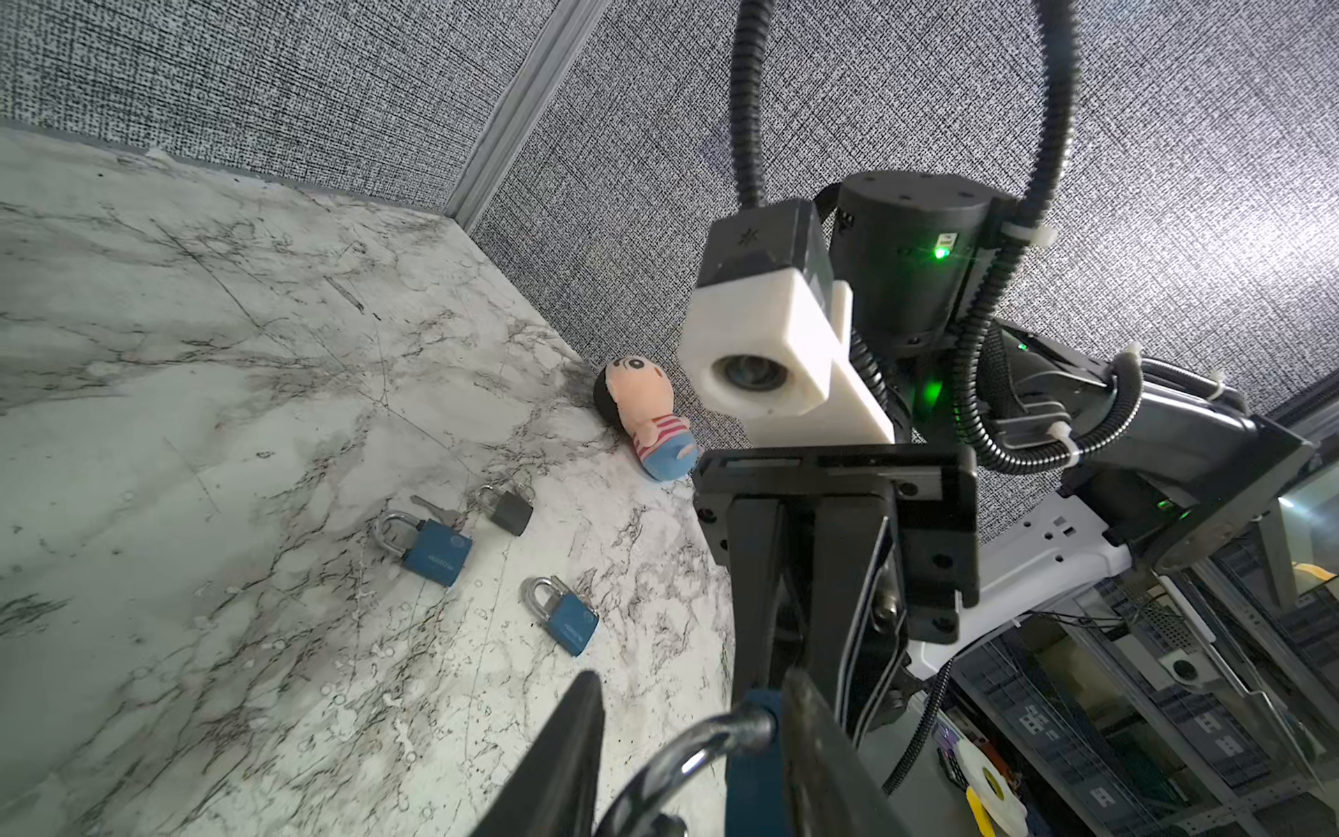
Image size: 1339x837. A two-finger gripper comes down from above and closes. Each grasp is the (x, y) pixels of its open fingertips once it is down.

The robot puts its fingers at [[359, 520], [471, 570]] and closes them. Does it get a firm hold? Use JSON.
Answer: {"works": true}

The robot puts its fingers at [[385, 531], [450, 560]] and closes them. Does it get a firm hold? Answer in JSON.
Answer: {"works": false, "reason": "too_narrow"}

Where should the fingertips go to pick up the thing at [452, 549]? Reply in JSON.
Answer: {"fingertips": [[410, 595], [436, 514]]}

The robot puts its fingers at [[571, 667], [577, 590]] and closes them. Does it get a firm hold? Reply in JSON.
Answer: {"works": true}

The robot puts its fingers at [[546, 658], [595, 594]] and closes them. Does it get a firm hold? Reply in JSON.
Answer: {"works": true}

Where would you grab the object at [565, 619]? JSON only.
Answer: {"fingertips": [[511, 610], [601, 617]]}

